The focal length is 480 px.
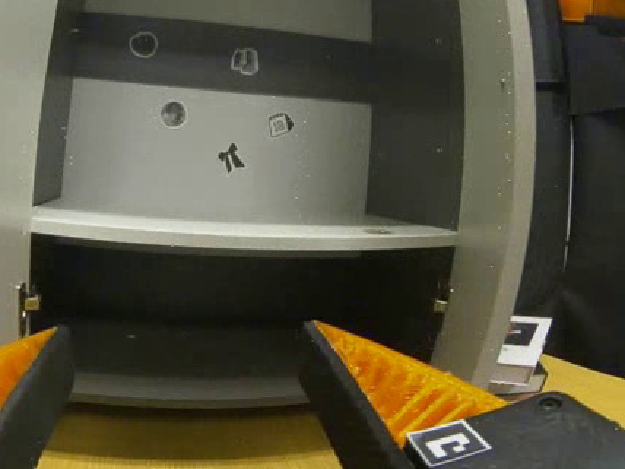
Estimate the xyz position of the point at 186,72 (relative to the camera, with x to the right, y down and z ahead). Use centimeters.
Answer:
(-18.2, -26.8, 63.8)

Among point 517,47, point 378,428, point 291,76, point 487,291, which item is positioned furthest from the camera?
point 291,76

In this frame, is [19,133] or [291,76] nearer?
[19,133]

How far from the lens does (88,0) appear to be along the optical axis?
0.552 meters

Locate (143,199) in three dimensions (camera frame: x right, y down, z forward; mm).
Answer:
(-249, -54, 670)

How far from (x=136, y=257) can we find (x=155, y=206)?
0.093 m

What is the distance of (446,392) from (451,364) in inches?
17.89

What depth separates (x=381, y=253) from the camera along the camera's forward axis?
2.366ft

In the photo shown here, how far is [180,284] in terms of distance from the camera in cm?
71.3

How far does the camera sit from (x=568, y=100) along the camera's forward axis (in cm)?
128.5

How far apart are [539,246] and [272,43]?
1.133 m

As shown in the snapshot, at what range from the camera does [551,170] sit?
1321mm

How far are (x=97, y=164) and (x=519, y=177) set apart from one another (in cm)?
55.7

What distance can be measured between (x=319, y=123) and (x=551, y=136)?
0.926 m

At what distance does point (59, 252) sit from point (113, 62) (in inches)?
13.14

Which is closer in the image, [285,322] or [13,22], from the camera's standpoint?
[13,22]

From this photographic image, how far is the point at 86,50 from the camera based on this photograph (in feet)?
1.884

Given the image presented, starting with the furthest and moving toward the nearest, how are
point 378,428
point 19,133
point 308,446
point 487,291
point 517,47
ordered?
1. point 308,446
2. point 487,291
3. point 517,47
4. point 19,133
5. point 378,428

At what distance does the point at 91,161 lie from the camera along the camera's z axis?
0.625m

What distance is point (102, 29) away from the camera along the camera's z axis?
1.881 feet

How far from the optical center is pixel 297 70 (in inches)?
27.48

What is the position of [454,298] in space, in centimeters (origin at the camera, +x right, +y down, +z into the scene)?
(17.0, 9.2, 54.2)

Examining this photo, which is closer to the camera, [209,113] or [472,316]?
[472,316]
